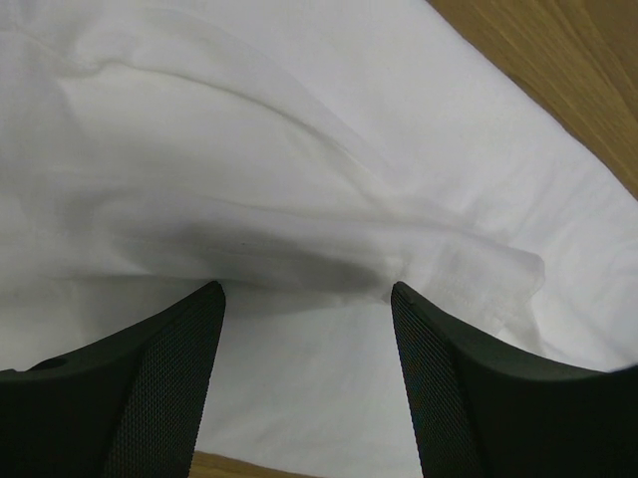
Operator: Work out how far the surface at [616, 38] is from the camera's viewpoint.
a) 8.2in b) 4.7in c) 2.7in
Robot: a)
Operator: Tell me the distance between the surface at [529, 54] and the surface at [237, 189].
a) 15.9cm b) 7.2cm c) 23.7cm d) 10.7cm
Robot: a)
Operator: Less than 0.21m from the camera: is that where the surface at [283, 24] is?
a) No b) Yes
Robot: b)
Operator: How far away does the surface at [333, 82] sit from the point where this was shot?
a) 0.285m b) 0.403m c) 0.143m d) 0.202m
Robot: c)
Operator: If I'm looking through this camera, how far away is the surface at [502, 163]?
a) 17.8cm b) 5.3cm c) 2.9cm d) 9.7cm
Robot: a)
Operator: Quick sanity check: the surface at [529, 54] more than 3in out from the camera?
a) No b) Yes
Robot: b)
